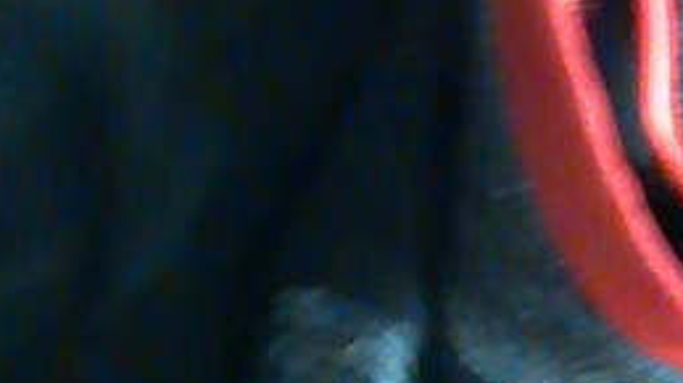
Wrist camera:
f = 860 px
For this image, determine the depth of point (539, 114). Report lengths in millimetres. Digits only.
100
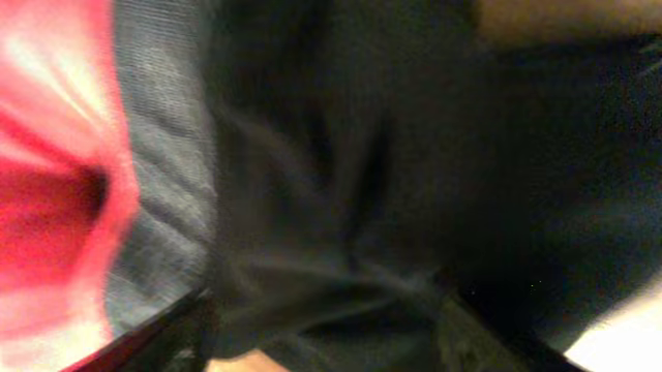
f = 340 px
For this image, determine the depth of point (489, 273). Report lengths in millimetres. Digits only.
93
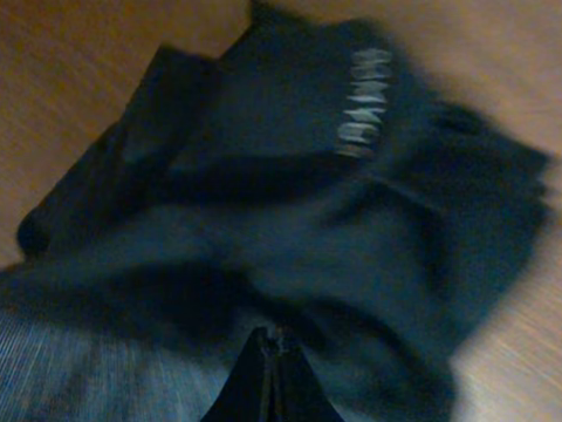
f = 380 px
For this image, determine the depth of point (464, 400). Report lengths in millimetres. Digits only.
260
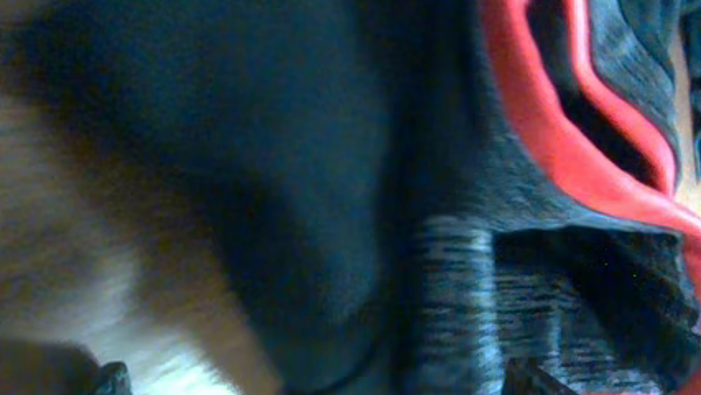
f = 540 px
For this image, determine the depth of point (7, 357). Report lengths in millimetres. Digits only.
81
